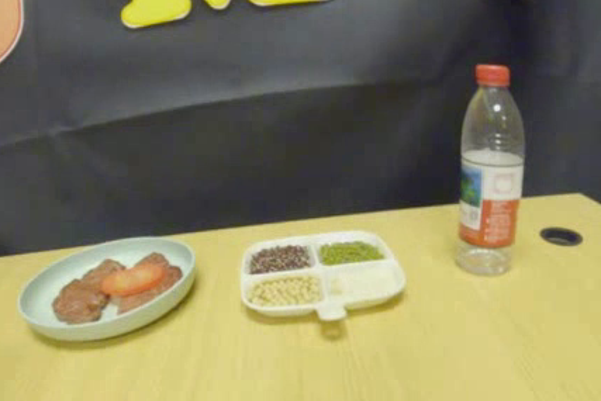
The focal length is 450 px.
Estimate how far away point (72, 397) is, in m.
0.329
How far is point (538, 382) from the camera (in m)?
0.274
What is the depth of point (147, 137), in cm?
68.3
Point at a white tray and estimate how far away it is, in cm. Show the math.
Location: (356, 286)
Edge pixels: (241, 286), (402, 268)
Span in pixels = √((402 − 241)² + (286 − 268)²) = 162 px
Actual span ≈ 16.3 cm
Depth = focal length × actual span ÷ span in pixels = 450 × 16.3 ÷ 162 = 45.3 cm
